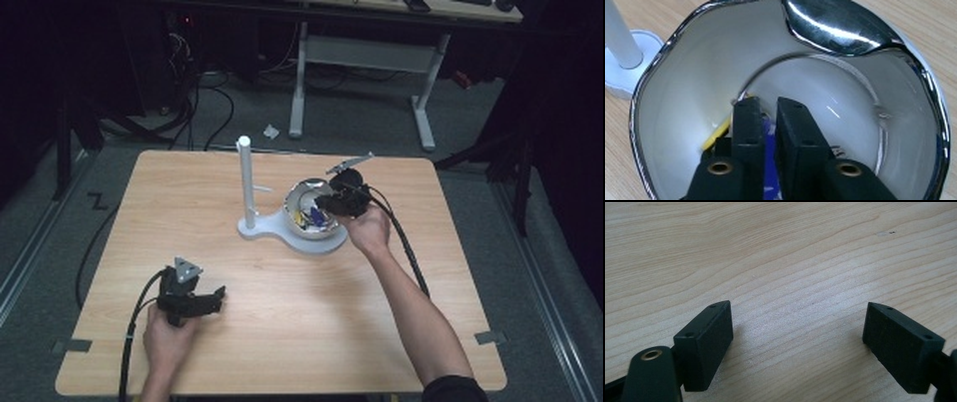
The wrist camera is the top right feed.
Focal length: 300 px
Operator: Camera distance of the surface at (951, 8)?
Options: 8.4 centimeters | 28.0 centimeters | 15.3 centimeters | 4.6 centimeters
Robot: 28.0 centimeters
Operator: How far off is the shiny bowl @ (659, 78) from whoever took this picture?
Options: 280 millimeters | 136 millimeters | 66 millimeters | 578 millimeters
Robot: 136 millimeters
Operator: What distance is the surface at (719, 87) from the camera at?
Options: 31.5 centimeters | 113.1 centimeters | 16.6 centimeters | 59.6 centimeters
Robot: 16.6 centimeters
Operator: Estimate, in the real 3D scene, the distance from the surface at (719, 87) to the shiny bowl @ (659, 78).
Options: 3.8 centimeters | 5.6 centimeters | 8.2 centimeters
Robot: 3.8 centimeters
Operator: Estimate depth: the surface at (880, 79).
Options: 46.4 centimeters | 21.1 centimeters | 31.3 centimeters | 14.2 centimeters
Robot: 14.2 centimeters
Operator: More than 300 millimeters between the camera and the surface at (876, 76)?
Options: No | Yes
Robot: No
